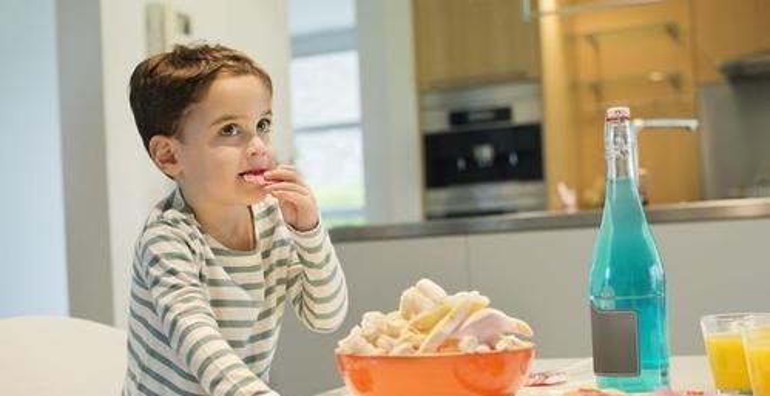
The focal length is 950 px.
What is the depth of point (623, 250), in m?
0.90
